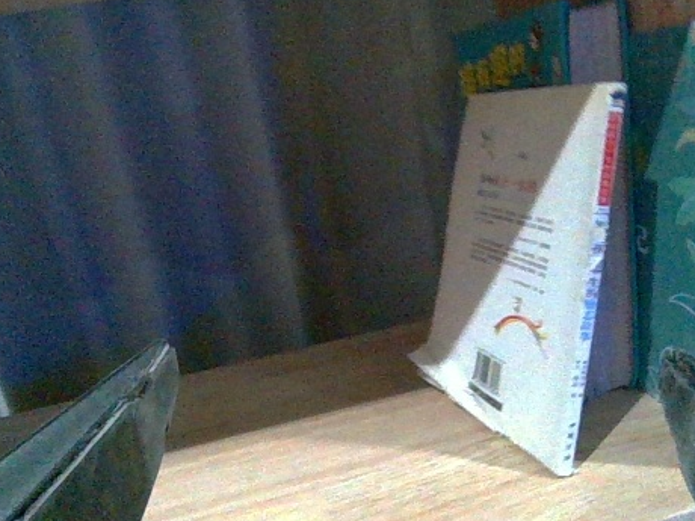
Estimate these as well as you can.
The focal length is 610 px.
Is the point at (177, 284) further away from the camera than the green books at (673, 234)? Yes.
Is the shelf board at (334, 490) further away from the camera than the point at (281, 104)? No.
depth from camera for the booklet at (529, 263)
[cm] Roughly 34.1cm.
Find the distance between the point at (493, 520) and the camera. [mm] Roughly 306mm.
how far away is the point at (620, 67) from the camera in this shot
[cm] Roughly 33.2cm.
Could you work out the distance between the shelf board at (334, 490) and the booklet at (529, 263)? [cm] Roughly 17.1cm.
